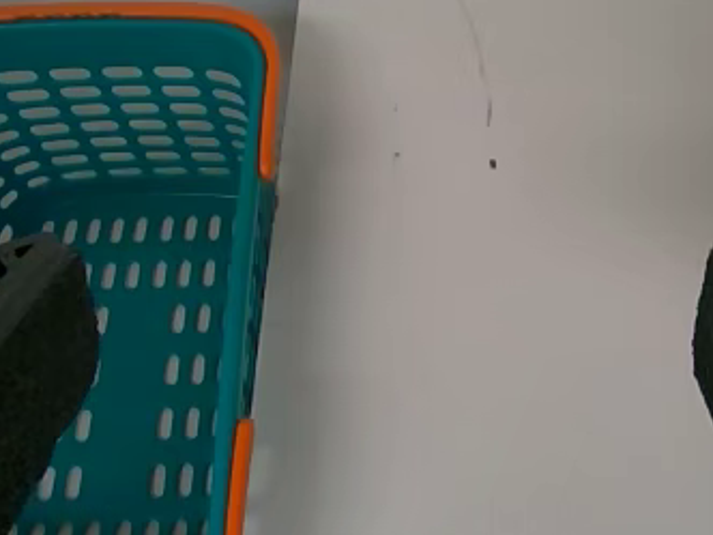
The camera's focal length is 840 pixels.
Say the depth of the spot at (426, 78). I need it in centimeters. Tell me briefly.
Close to 52 cm.

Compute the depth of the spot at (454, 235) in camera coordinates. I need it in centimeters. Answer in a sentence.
I'd say 48 cm.

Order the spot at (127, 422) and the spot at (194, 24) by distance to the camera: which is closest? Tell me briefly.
The spot at (194, 24), by the look of it.

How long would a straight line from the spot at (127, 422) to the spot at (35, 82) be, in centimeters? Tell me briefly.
approx 23 cm

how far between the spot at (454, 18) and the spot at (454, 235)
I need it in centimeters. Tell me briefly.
roughly 15 cm

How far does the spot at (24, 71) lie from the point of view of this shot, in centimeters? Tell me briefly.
55 cm from the camera.

